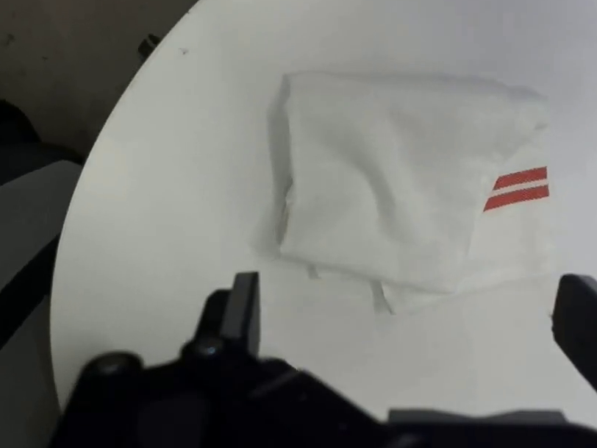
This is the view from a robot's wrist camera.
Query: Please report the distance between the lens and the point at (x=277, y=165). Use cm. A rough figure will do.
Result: 42 centimetres
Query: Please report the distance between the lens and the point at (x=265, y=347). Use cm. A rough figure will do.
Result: 48 centimetres
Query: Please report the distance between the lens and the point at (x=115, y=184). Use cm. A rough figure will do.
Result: 43 centimetres
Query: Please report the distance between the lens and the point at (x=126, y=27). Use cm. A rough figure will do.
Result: 119 centimetres
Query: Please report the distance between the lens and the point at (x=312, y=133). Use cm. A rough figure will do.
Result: 39 centimetres
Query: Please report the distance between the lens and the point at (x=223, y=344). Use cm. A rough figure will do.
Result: 11 centimetres
